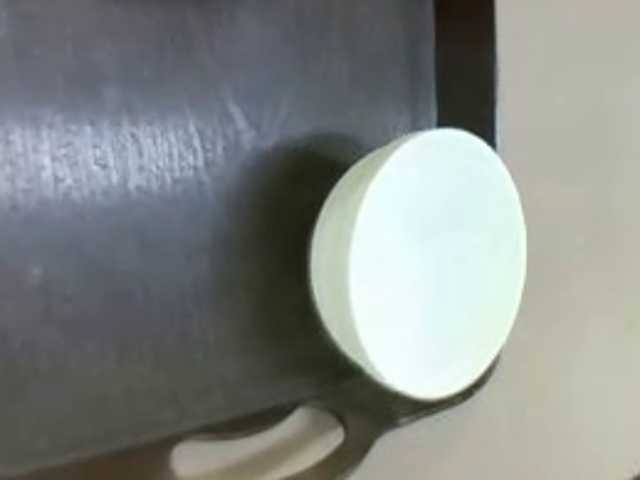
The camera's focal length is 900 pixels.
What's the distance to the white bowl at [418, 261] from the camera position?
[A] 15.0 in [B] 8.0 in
[A] 15.0 in
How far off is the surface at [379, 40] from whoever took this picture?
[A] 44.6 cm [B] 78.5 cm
[A] 44.6 cm
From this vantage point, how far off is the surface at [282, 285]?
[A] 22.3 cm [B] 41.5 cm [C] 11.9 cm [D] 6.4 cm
[B] 41.5 cm
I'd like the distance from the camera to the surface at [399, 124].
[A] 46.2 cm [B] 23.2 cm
[A] 46.2 cm
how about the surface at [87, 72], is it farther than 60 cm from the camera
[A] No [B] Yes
[A] No
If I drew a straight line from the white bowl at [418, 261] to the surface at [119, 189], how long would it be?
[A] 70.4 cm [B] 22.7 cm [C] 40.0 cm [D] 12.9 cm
[D] 12.9 cm
